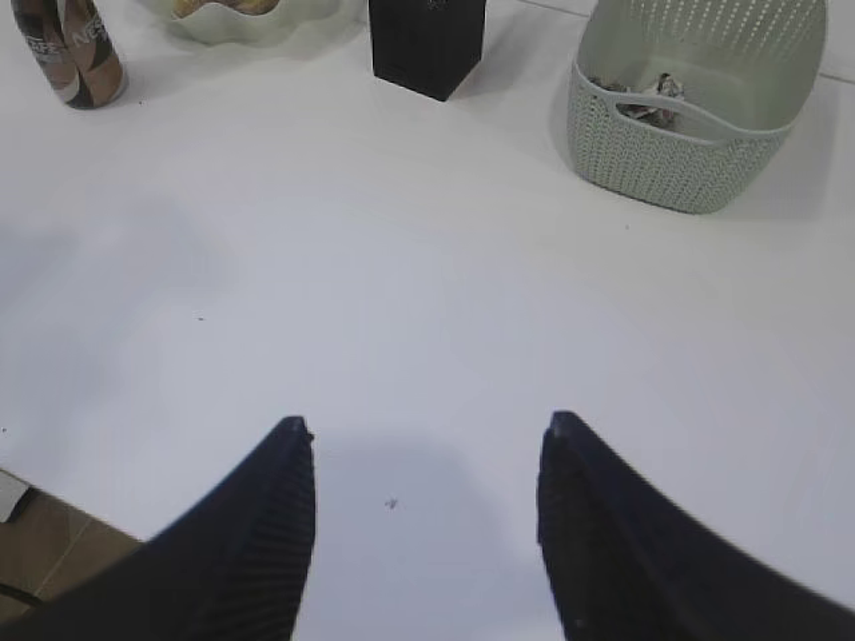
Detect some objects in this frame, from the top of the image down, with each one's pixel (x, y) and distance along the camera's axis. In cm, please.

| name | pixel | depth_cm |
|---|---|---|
| brown bottle | [70, 42] | 49.6 |
| black box | [426, 47] | 52.6 |
| gray plastic basket | [747, 68] | 55.7 |

